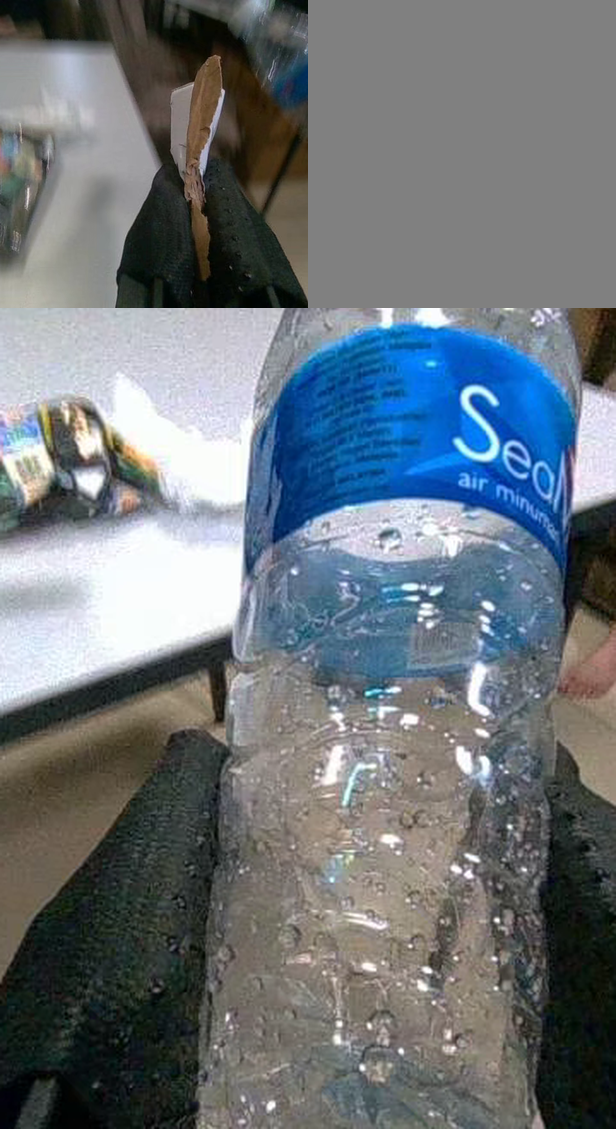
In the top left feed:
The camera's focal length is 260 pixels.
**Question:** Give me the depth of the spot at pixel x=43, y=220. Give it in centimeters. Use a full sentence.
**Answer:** The spot at pixel x=43, y=220 sits 20.5 centimeters from the camera.

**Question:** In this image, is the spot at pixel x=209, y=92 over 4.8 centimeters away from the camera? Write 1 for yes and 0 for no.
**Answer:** 1

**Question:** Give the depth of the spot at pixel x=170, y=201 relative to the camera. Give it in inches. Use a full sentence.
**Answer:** The depth of the spot at pixel x=170, y=201 is 2.7 inches.

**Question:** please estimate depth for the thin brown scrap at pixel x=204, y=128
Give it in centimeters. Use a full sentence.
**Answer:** The thin brown scrap at pixel x=204, y=128 appears at a camera distance of 7.5 centimeters.

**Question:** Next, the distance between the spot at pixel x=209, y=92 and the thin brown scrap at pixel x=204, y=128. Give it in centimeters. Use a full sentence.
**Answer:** The segment joining the spot at pixel x=209, y=92 and the thin brown scrap at pixel x=204, y=128 has a length of 1.2 centimeters.

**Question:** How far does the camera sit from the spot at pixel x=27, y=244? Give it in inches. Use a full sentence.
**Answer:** The range from the camera to the spot at pixel x=27, y=244 is 7.4 inches.

